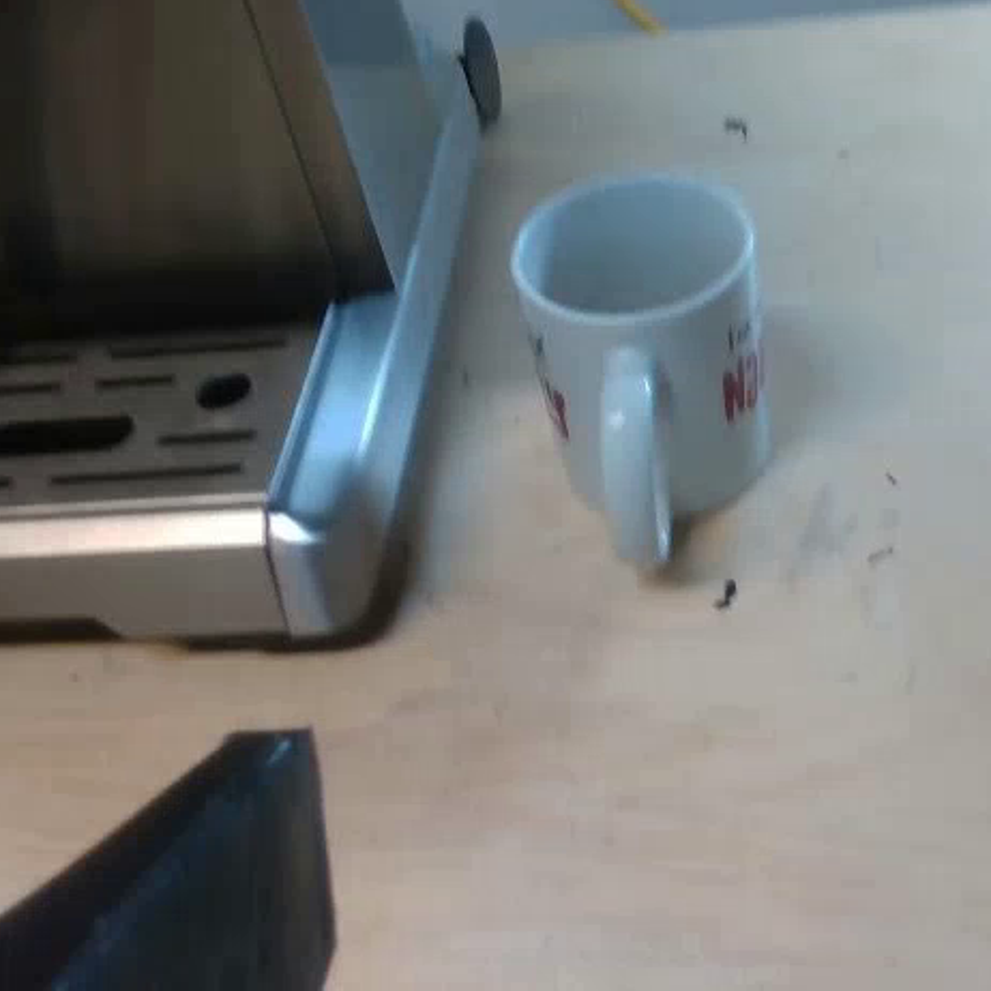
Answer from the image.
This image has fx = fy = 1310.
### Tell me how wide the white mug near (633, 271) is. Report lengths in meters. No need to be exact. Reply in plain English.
The real-world width of the white mug near (633, 271) is close to 0.08 m.

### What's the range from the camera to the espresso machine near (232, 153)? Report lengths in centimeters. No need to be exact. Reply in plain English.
The z-distance from the camera to the espresso machine near (232, 153) is 46 cm.

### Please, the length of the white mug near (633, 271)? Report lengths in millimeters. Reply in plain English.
The estimated length of the white mug near (633, 271) is 121 mm.

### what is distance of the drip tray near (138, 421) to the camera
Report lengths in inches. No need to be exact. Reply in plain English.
Measured from the camera, the drip tray near (138, 421) is 18 in away.

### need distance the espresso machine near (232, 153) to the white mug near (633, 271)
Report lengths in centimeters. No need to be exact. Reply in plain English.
The direct distance between the espresso machine near (232, 153) and the white mug near (633, 271) works out to 15 cm.

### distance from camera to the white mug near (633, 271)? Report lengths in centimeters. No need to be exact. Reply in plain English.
The distance between the lens and the white mug near (633, 271) is 48 cm.

